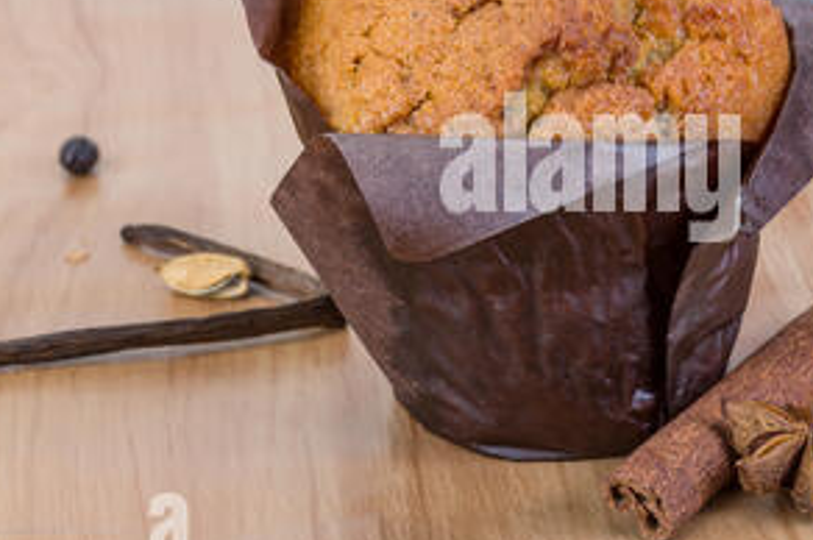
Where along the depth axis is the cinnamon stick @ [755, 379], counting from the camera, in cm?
47.2 centimeters

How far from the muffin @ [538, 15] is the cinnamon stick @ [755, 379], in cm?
7.2 centimeters

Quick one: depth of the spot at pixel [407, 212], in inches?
16.6 inches

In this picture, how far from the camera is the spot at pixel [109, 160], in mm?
555 millimeters

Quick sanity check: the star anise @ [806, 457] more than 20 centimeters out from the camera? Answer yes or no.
yes

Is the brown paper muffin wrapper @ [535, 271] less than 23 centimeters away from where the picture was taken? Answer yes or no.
no

